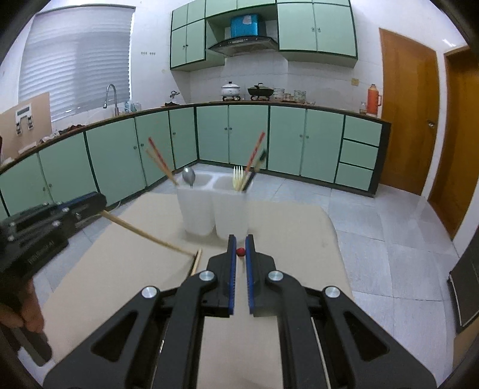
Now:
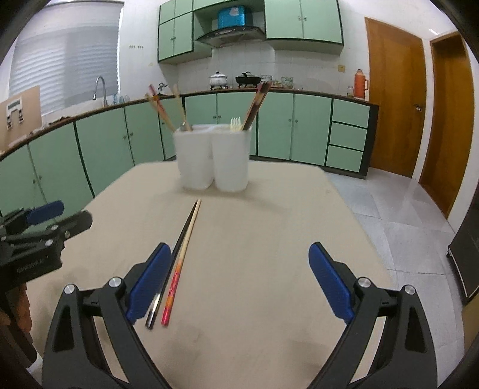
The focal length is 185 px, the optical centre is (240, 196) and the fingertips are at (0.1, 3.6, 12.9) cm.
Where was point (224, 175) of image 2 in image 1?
[224, 228]
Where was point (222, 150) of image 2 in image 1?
[222, 207]
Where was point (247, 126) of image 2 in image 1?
[246, 187]
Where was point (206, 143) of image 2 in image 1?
[207, 199]
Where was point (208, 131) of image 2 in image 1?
[209, 188]
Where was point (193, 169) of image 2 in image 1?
[195, 219]
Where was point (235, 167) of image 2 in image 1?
[235, 223]
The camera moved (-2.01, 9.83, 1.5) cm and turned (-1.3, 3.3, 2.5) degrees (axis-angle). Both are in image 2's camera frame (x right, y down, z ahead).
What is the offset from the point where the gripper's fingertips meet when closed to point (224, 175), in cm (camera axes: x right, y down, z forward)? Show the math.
In image 1: (224, 228)
Lens distortion: small
Corrected for the turn = (224, 228) rotated by (1.3, -3.3, -2.5) degrees = (215, 225)
Shift in y = 225 - 175 = 50 px
Pixels from centre = 225 - 196 = 29 px
Depth = (focal length * move down - pixels from centre * move ahead) / shift = (185 * 9.83 - 29 * 1.5) / 50 = (1818.55 - 43.5) / 50 = 1775.05 / 50 = 35.5 cm
Right of the camera = (x - centre x) * depth / focal length = (224 - 240) * 35.5 / 185 = -3.1 cm
Down from the camera = (y - centre y) * depth / focal length = (175 - 196) * 35.5 / 185 = -4.0 cm
Offset = (right, down, depth) - fingertips = (-3.1, -4.0, 35.5) - (0.1, 3.6, 12.9) = (-3.2, -7.6, 22.6) cm
If I closed now, would that point be between the fingertips? no
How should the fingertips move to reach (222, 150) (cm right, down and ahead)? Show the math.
In image 1: (222, 207)
Lens distortion: small
Corrected for the turn = (222, 207) rotated by (1.3, -3.3, -2.5) degrees = (212, 204)
Shift in y = 204 - 150 = 54 px
Pixels from centre = 204 - 196 = 8 px
Depth = (focal length * move down - pixels from centre * move ahead) / shift = (185 * 9.83 - 8 * 1.5) / 54 = (1818.55 - 12) / 54 = 1806.55 / 54 = 33.5 cm
Right of the camera ≈ -3.4 cm
Down from the camera ≈ -8.6 cm
Offset = (right, down, depth) - fingertips = (-3.4, -8.6, 33.5) - (0.1, 3.6, 12.9) = (-3.5, -12.2, 20.6) cm
If I closed now, would that point be between the fingertips? no
